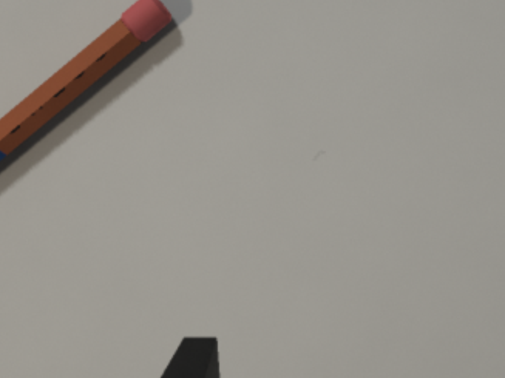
left or right from the jaws to pixel x=40, y=22 = Left
left or right from the jaws to the pencil = Left
